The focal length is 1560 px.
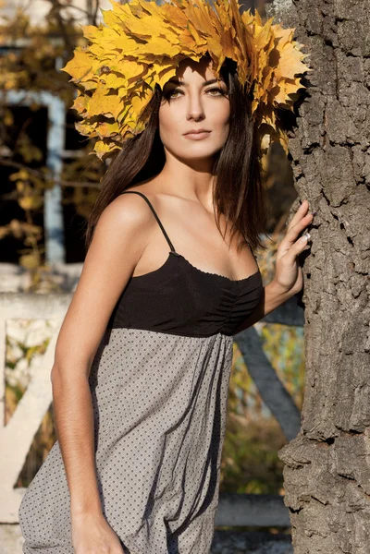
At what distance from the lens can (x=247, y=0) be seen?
1187 centimetres

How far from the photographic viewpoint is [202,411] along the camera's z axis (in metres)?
4.13

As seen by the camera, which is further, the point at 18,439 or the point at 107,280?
the point at 18,439

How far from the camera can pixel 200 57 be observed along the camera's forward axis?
4031mm

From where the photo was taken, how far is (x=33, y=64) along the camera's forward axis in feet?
32.4

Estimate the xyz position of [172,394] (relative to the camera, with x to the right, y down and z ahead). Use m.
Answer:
(-0.03, 0.30, 4.00)

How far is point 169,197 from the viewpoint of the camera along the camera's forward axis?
4.26 meters

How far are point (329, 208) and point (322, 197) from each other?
0.13ft

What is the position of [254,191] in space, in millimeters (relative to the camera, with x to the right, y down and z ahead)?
(208, -255, 4647)

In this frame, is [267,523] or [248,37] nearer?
[248,37]

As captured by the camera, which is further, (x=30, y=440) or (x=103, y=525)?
(x=30, y=440)

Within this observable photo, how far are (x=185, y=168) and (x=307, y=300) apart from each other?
51 centimetres

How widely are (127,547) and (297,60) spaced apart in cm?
131

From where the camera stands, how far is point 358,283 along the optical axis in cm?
405

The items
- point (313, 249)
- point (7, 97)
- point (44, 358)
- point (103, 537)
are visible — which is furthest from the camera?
point (7, 97)

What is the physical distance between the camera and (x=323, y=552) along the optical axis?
421 cm

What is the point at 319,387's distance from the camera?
4.23m

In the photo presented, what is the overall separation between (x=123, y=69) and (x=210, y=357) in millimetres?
791

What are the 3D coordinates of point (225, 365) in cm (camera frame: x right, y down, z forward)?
(11, 24, 429)

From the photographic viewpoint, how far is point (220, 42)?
3955 millimetres

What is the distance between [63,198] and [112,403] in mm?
7370

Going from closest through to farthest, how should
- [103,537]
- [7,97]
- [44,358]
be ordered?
1. [103,537]
2. [44,358]
3. [7,97]

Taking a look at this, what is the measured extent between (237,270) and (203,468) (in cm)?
57
